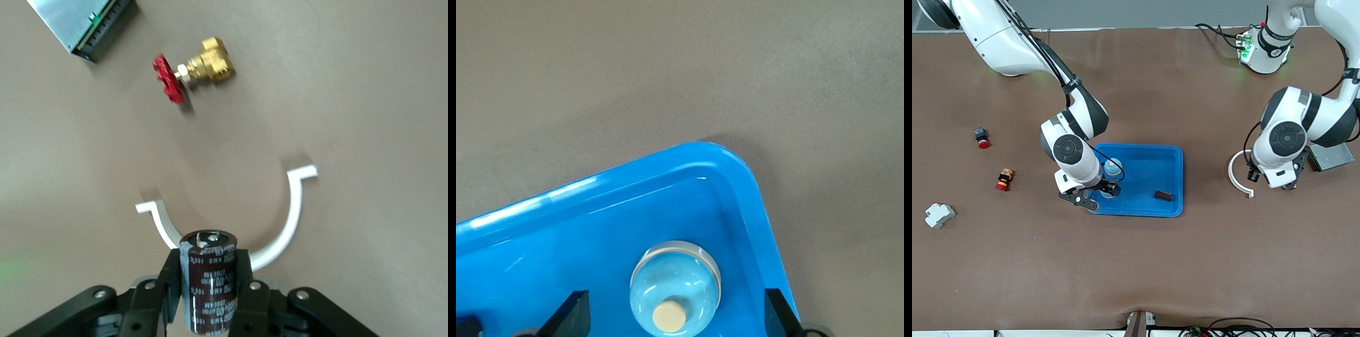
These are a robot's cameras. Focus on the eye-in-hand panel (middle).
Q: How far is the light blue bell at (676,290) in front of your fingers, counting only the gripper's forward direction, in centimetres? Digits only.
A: 1.7
